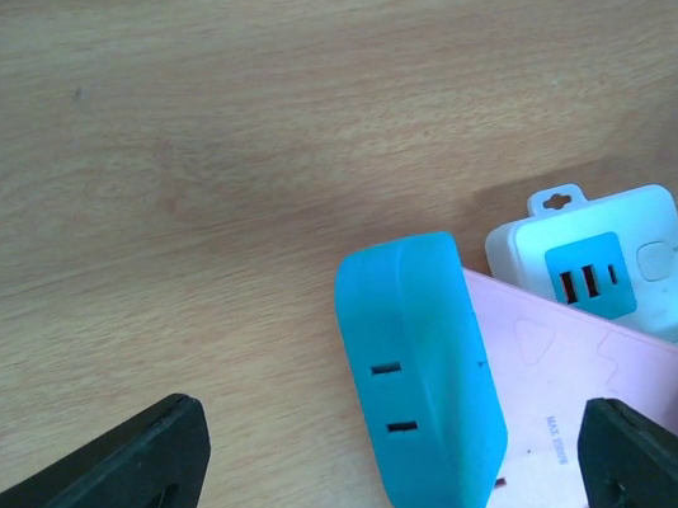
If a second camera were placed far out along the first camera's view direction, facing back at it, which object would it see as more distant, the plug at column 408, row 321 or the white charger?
The plug.
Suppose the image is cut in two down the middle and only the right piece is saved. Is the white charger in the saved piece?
Yes.
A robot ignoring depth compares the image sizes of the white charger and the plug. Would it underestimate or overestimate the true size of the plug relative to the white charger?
Overestimate.
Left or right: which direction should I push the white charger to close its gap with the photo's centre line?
Left.
